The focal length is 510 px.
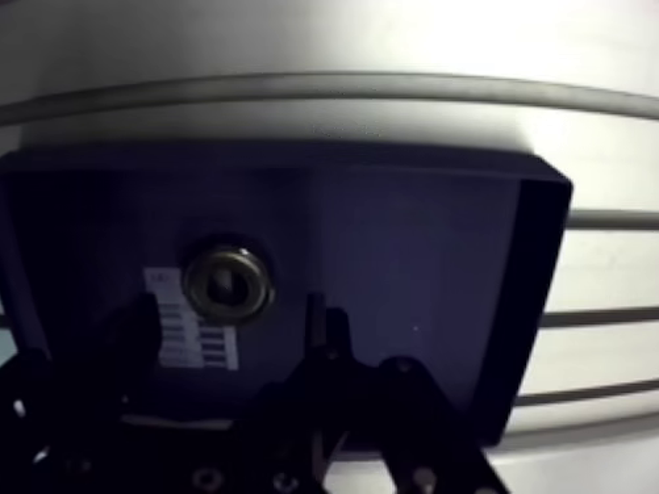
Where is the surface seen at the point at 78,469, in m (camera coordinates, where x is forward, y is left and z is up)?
(0.077, 0.046, -0.040)

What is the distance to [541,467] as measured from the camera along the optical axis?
0.24 metres

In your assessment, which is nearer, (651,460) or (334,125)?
(334,125)

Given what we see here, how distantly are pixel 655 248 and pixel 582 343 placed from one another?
58 millimetres

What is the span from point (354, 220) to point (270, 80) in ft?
0.19

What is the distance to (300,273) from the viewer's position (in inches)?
7.61

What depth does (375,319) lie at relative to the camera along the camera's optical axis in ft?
0.67

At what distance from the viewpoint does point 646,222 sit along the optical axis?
19.4cm

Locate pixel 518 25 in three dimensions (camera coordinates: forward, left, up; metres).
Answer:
(0.157, -0.067, 0.079)

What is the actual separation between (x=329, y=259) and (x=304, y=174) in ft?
0.11

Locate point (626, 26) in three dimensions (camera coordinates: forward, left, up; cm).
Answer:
(15.5, -11.3, 8.5)

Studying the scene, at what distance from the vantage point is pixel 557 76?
0.16 metres

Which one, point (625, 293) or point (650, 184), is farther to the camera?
point (625, 293)

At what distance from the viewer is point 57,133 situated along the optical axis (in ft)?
0.56

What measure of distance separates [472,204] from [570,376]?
116 mm

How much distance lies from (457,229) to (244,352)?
3.99 inches

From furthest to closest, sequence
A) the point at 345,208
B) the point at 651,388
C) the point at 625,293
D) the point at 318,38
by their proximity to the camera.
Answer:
1. the point at 651,388
2. the point at 625,293
3. the point at 345,208
4. the point at 318,38

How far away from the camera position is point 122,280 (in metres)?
0.19

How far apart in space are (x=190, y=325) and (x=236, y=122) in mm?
85

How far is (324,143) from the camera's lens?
172mm

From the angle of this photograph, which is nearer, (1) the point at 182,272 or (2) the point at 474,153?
(2) the point at 474,153

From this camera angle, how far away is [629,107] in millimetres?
173

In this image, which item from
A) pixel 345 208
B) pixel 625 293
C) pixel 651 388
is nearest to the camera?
pixel 345 208
